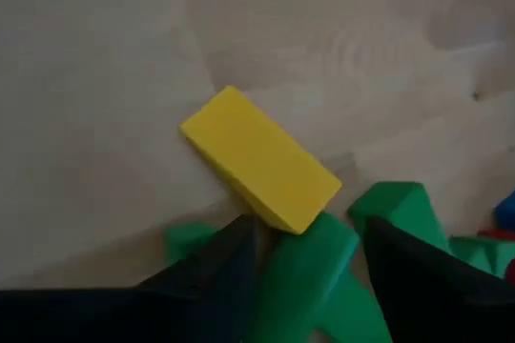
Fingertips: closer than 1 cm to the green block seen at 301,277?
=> No.
